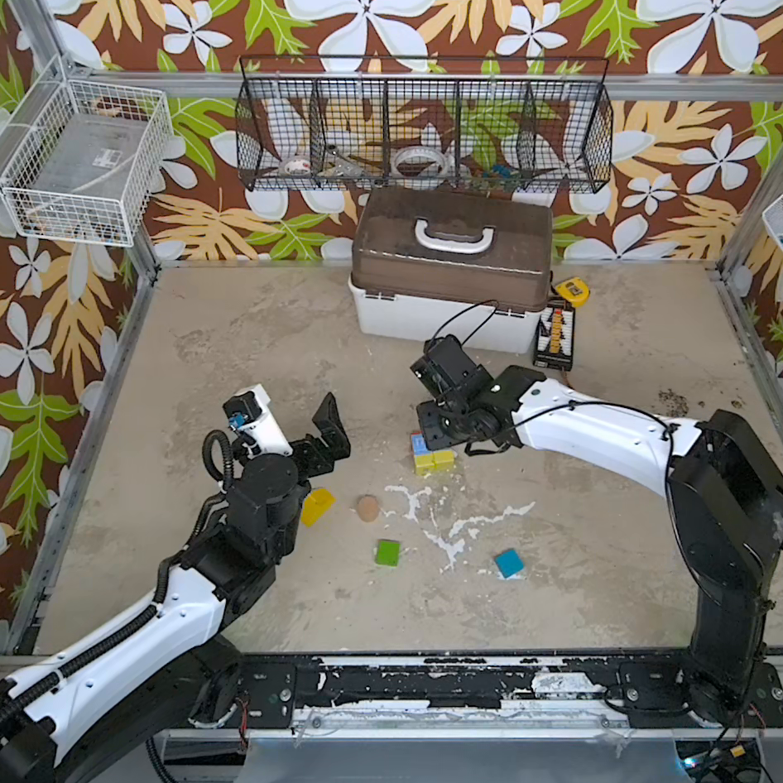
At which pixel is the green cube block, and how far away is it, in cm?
(387, 551), 86.8 cm
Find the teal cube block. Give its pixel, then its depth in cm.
(510, 563), 85.9 cm
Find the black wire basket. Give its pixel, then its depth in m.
(388, 124), 0.985 m
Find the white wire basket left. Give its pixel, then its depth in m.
(86, 161), 0.873 m
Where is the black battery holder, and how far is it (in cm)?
(555, 332), 110.3 cm
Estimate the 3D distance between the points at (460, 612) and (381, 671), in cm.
12.8
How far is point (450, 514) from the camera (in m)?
0.908
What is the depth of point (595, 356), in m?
1.087
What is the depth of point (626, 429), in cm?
55.3
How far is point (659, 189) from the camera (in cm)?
113.0
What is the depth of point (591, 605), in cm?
82.5
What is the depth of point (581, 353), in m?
1.095
